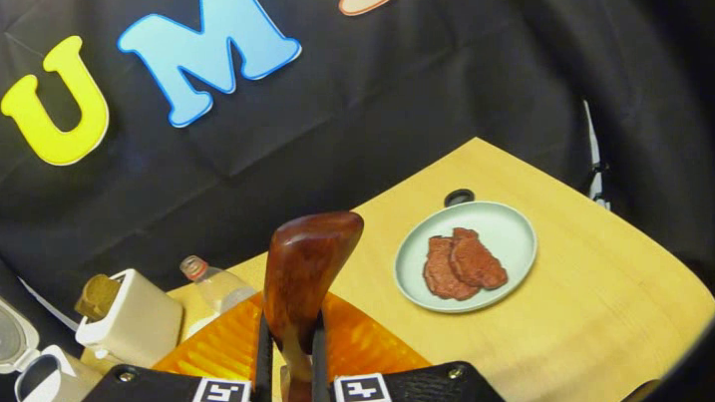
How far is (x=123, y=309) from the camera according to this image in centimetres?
41.6

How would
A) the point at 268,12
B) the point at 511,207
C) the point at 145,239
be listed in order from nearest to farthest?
the point at 511,207 < the point at 268,12 < the point at 145,239

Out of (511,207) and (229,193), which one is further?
(229,193)

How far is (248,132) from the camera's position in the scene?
675mm

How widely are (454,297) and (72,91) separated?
2.937ft

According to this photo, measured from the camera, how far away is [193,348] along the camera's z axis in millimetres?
89

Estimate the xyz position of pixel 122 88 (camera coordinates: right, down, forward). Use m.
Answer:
(-0.527, -0.280, 0.542)

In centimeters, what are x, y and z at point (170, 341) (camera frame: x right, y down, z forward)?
(-32.8, 32.3, 48.1)

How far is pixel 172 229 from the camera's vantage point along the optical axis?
74.1cm

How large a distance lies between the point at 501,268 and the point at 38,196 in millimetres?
1062

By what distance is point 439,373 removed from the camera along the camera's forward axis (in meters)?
0.078

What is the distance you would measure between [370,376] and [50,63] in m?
0.902

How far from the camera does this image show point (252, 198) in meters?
0.755

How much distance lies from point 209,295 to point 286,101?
48.9cm

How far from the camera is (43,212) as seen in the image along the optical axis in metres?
0.579

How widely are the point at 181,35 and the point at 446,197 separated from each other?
0.661 m

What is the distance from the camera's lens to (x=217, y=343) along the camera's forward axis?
0.095m

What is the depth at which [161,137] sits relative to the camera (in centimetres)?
62.5

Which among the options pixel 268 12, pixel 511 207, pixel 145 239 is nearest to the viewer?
pixel 511 207

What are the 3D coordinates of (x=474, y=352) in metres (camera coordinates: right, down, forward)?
(0.143, 0.199, 0.313)

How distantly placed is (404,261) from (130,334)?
1.546ft

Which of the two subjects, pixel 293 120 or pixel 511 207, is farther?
pixel 293 120

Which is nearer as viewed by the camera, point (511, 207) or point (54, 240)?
point (511, 207)
